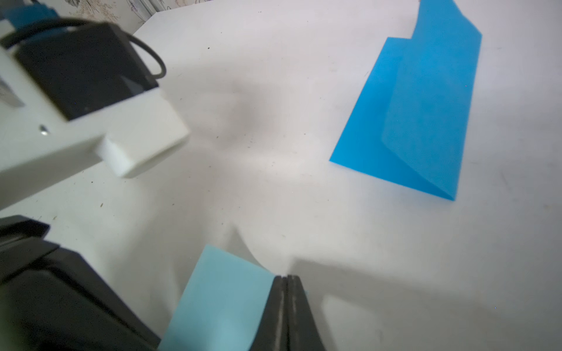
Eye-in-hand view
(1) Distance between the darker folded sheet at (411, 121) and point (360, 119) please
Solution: My estimate is 4.6 centimetres.
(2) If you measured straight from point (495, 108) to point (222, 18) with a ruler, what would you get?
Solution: Close to 35.4 centimetres.
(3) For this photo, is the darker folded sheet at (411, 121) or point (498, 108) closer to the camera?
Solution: That's the darker folded sheet at (411, 121).
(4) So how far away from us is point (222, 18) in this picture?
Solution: It's about 31.2 centimetres away.
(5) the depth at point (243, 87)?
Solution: Roughly 19.8 centimetres.
